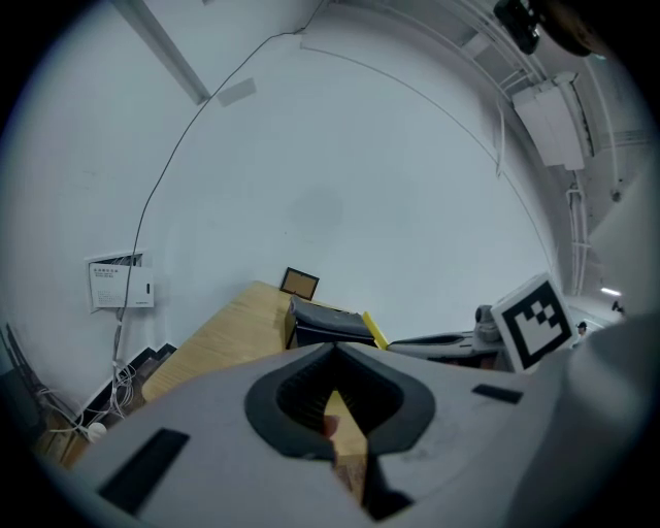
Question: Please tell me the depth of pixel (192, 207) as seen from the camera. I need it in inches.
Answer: 22.0

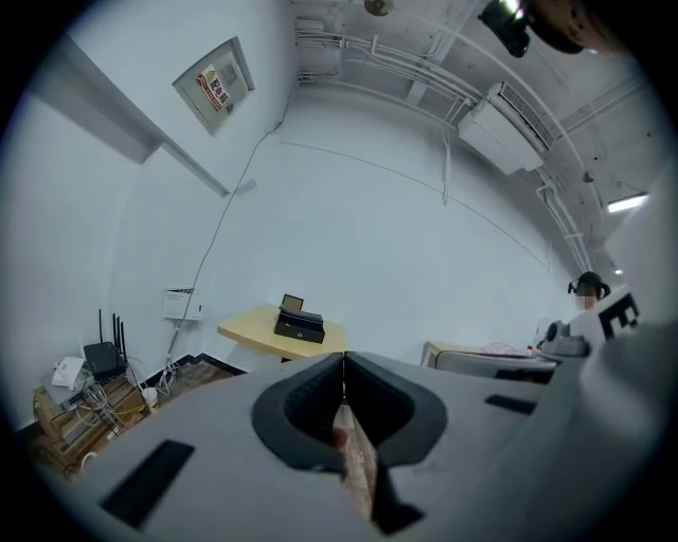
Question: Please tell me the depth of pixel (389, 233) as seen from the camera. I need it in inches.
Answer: 49.2

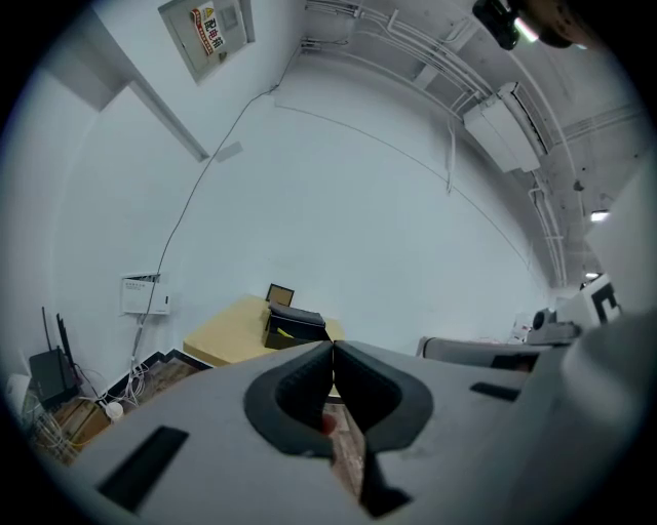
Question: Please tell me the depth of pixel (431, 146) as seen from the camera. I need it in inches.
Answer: 44.4

